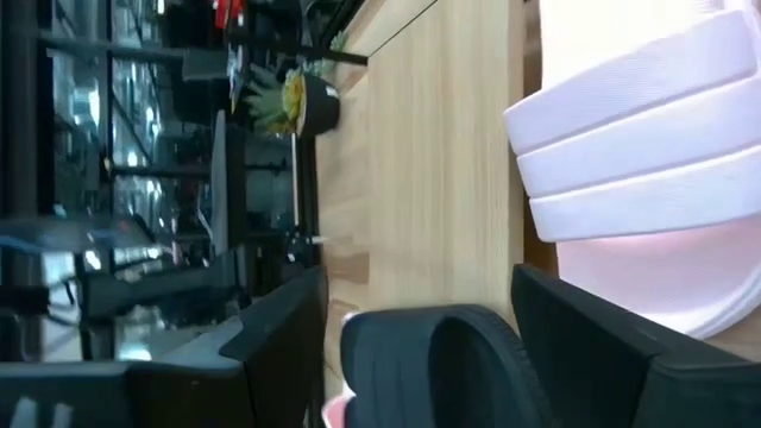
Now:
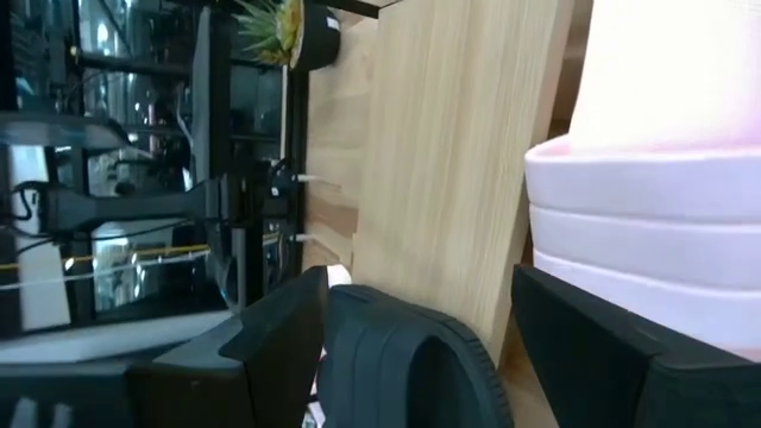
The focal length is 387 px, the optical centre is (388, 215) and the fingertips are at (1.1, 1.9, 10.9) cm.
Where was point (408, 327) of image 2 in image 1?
[424, 317]
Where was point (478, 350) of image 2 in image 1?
[497, 321]
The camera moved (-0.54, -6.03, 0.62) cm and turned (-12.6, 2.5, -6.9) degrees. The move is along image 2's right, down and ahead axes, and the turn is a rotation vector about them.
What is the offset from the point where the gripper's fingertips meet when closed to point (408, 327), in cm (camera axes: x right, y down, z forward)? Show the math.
In image 1: (424, 317)
Lens distortion: small
Corrected for the turn = (424, 317) rotated by (12.6, -2.5, 6.9) degrees = (399, 232)
Disparity in y = 232 - 327 = -95 px
Pixels from centre = 232 - 215 = 17 px
Depth = (focal length * move down - pixels from centre * move ahead) / disparity = (387 * (-6.03) - 17 * 0.62) / (-95) = (-2333.61 - 10.54) / (-95) = -2344.15 / (-95) = 24.7 cm
Right of the camera = (x - centre x) * depth / focal length = (408 - 388) * 24.7 / 387 = 1.3 cm
Down from the camera = (y - centre y) * depth / focal length = (327 - 215) * 24.7 / 387 = 7.1 cm
Offset = (right, down, depth) - fingertips = (1.3, 7.1, 24.7) - (1.1, 1.9, 10.9) = (0.2, 5.2, 13.8) cm
Would the fingertips close on that exact spot? no
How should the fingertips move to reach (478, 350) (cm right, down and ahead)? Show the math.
In image 1: (497, 321)
Lens distortion: small
Corrected for the turn = (497, 321) rotated by (12.6, -2.5, 6.9) degrees = (467, 244)
Disparity in y = 244 - 350 = -106 px
Pixels from centre = 244 - 215 = 29 px
Depth = (focal length * move down - pixels from centre * move ahead) / disparity = (387 * (-6.03) - 29 * 0.62) / (-106) = (-2333.61 - 17.98) / (-106) = -2351.59 / (-106) = 22.2 cm
Right of the camera = (x - centre x) * depth / focal length = (478 - 388) * 22.2 / 387 = 5.2 cm
Down from the camera = (y - centre y) * depth / focal length = (350 - 215) * 22.2 / 387 = 7.7 cm
Offset = (right, down, depth) - fingertips = (5.2, 7.7, 22.2) - (1.1, 1.9, 10.9) = (4.1, 5.8, 11.3) cm
Would the fingertips close on that exact spot? no
